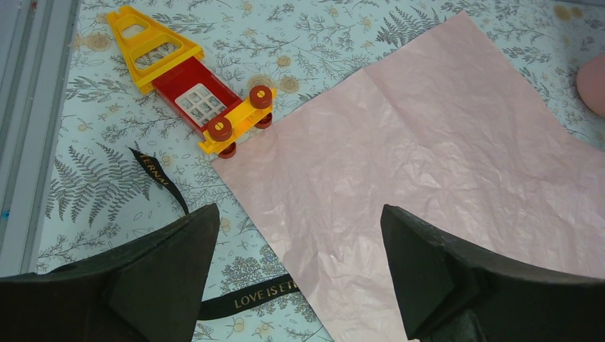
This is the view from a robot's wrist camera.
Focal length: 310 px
Is the paper seen at (x=434, y=138) less than 80 cm from the gripper's fingertips? Yes or no?
Answer:
yes
Need the left-right offset of the black ribbon seen at (x=150, y=163) wrt the fingertips.
Answer:
18.4 cm to the left.
Please say distance from gripper finger tip until the red-and-yellow toy cart seen at (x=221, y=115).
Answer:
It measures 25.0 cm.
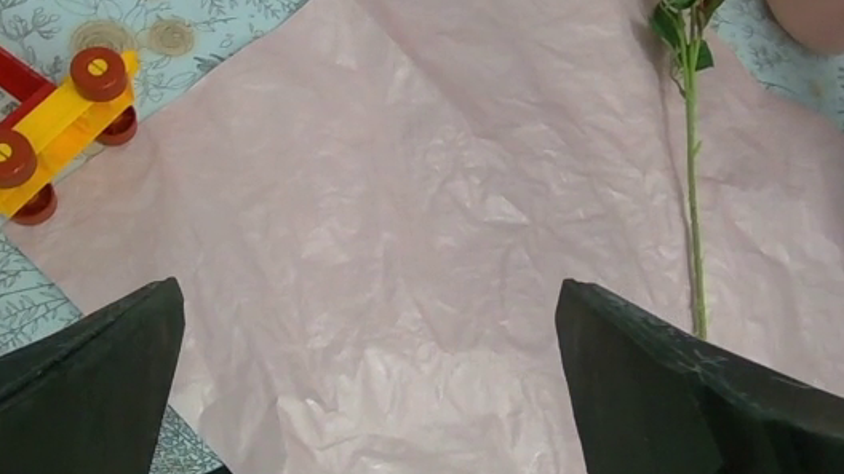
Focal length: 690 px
Is the paper seen at (x=418, y=163) less than 40 cm from the gripper's fingertips? Yes or no?
Answer:
yes
